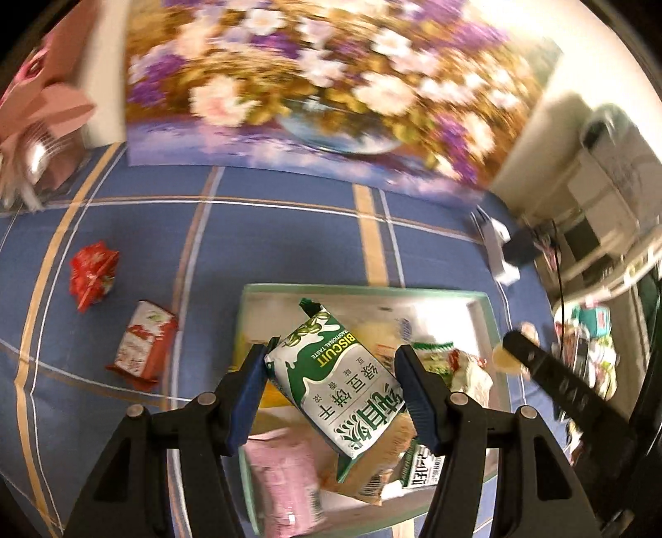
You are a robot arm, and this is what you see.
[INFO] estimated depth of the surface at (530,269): 41.0 centimetres
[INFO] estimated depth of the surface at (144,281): 21.0 centimetres
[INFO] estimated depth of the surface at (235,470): 16.1 centimetres
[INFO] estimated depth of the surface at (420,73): 21.7 centimetres
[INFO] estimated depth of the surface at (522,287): 37.2 centimetres
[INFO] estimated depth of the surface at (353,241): 30.2 centimetres
